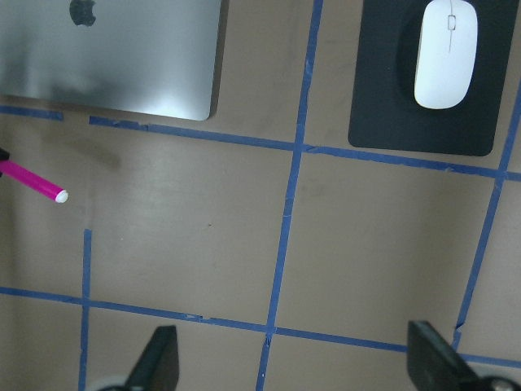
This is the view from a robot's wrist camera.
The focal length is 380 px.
Along the gripper's pointing direction, how far is the fingertip plane from the mouse? Report lengths in centimetres. Number only.
24.7

Before approaching the mouse, how far must I move horizontally and vertically to be lined up? Report lengths in centimetres.
right: 18.0, then up: 19.2

